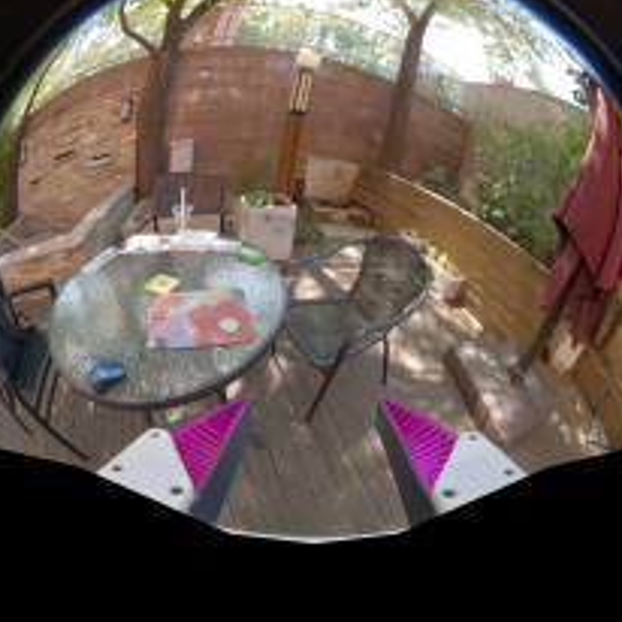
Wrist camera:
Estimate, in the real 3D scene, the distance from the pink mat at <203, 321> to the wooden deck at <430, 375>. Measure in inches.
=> Estimated: 58.1 in.
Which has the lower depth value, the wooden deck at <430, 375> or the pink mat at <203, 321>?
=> The pink mat is the nearer one.
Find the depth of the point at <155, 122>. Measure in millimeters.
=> Approximately 2139 mm.
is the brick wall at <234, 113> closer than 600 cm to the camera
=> Yes.
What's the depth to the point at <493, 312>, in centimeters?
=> 204.1 cm.
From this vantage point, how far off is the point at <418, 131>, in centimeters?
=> About 353.5 cm.
